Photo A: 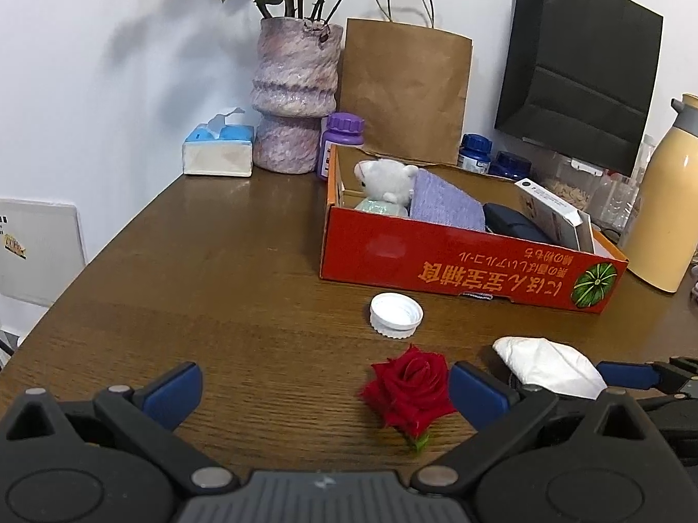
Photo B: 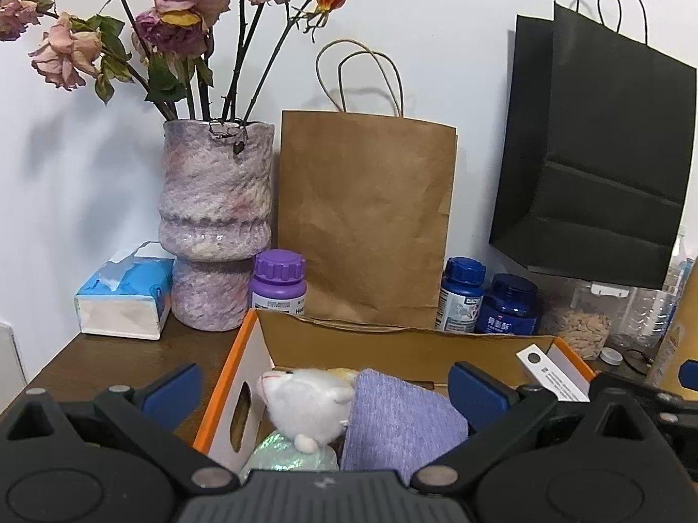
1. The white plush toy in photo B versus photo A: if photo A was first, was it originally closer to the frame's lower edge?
no
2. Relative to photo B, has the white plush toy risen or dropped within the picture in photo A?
risen
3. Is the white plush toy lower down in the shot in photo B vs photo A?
yes
